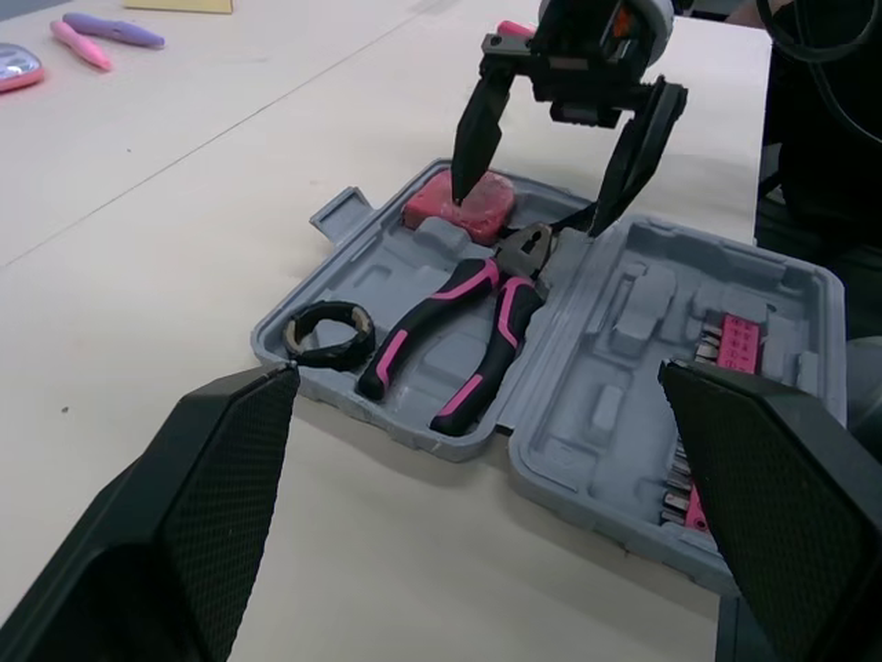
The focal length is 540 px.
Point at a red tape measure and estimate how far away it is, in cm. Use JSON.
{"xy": [484, 208], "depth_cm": 32.4}
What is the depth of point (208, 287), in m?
0.303
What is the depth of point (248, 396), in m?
0.077
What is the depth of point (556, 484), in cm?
20.1
